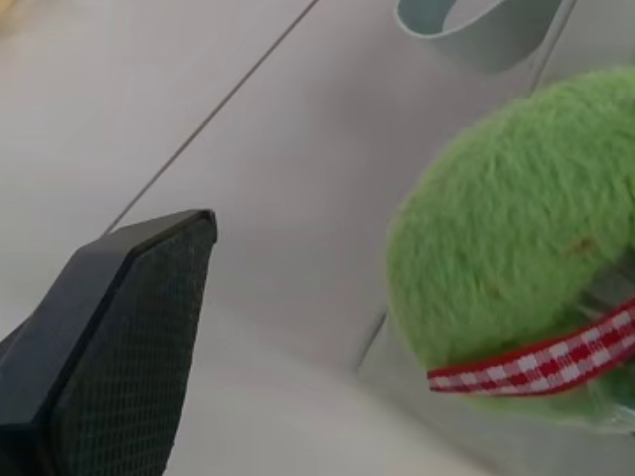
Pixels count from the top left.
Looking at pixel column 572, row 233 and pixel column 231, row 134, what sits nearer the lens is pixel column 572, row 233.
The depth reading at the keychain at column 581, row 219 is 8.1 centimetres.
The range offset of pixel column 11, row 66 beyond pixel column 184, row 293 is 19.2 centimetres.
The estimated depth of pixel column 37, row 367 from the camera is 6.5 centimetres.
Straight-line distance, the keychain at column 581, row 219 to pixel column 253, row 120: 19.7 centimetres.
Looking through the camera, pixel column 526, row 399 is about 9.2 centimetres away.
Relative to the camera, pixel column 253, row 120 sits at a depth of 26.5 centimetres.
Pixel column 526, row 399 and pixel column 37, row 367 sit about 5.9 centimetres from each other.
